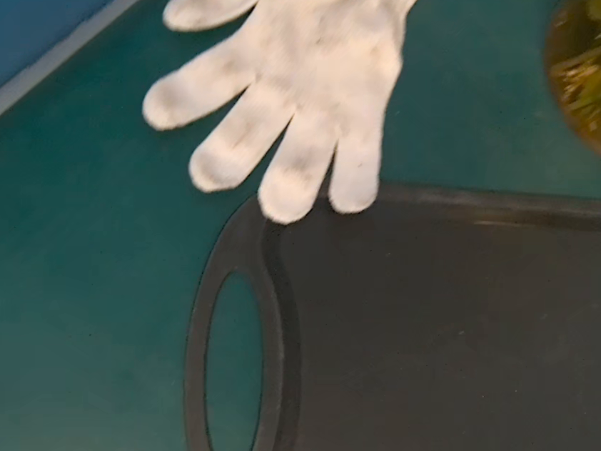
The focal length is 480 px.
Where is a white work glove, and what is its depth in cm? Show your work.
Pixel: (300, 63)
Opposite edges: (164, 20), (397, 80)
Span in pixels = √((397 − 164)² + (80 − 20)²) = 241 px
Actual span ≈ 13.8 cm
Depth = focal length × actual span ÷ span in pixels = 480 × 13.8 ÷ 241 = 27.5 cm
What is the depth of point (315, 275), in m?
0.26
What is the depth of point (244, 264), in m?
0.26
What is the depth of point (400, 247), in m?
0.28
